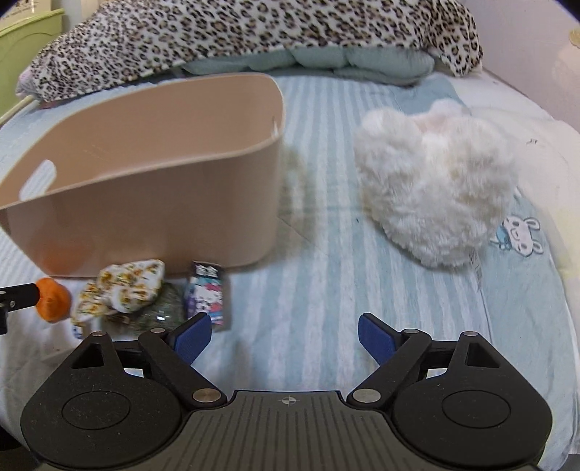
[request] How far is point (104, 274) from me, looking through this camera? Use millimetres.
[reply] The depth is 180 millimetres.
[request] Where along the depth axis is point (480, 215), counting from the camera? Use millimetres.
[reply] Estimated at 176 millimetres.
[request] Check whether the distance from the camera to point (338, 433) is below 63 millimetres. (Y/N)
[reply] Y
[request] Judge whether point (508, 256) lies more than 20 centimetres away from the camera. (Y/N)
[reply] Y
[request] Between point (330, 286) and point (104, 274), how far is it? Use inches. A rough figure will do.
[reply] Close to 7 inches.
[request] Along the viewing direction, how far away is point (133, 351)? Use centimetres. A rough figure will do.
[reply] It's roughly 8 centimetres from the lens.
